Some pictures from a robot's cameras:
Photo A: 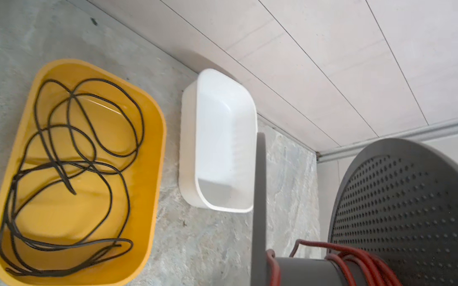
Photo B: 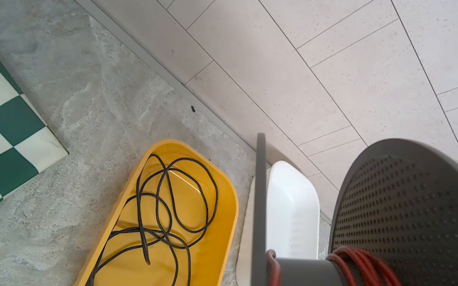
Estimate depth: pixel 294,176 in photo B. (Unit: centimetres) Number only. 57.0
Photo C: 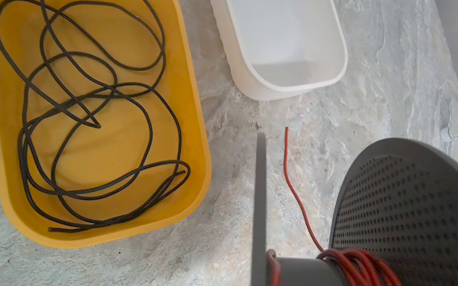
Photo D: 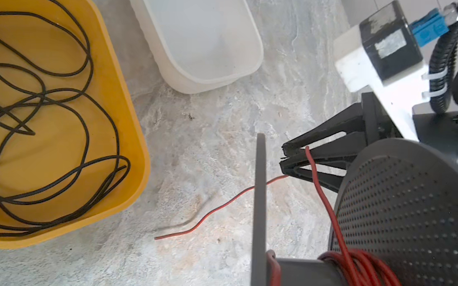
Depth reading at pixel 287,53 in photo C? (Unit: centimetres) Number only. 42.4
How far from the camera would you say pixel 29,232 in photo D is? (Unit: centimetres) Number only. 28.8
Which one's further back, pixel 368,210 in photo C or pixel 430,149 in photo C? pixel 368,210 in photo C
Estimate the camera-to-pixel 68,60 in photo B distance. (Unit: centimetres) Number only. 39.1
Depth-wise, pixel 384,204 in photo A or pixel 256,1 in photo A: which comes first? pixel 384,204 in photo A
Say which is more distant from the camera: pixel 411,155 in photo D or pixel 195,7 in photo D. pixel 195,7 in photo D
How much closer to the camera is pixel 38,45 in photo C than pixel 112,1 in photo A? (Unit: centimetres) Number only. 18.2
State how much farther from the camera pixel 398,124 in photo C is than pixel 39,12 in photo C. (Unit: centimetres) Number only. 18.2
